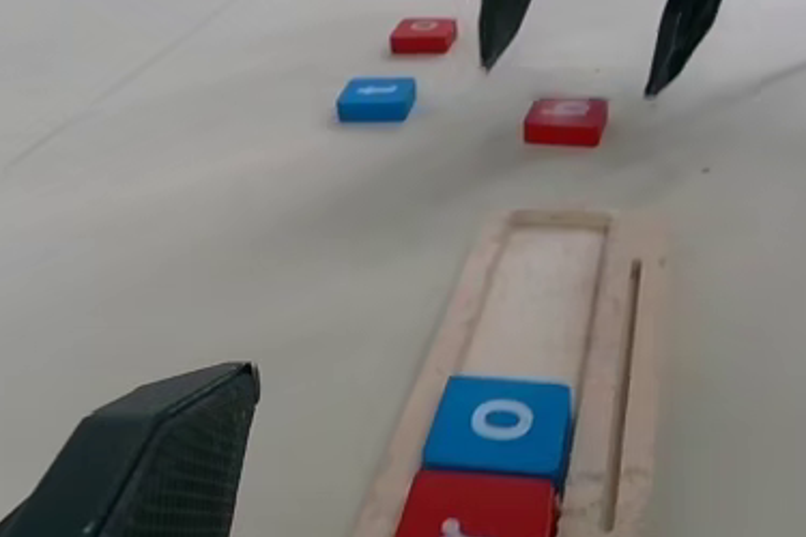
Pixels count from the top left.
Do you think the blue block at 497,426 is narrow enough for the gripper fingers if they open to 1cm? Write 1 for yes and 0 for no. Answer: 0
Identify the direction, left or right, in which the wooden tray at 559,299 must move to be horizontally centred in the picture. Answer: left
